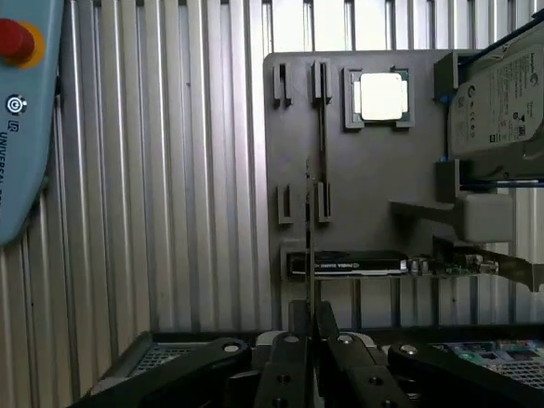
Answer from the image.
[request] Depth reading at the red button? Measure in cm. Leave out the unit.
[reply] 28.6
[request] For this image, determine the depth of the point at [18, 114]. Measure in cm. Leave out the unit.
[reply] 30.8
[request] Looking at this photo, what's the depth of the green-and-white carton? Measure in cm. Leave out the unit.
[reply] Green-and-white carton not visible.
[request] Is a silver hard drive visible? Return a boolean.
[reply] True
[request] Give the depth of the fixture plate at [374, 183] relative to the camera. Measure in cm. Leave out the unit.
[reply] 34.7
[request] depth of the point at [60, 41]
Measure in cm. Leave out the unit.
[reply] 34.5
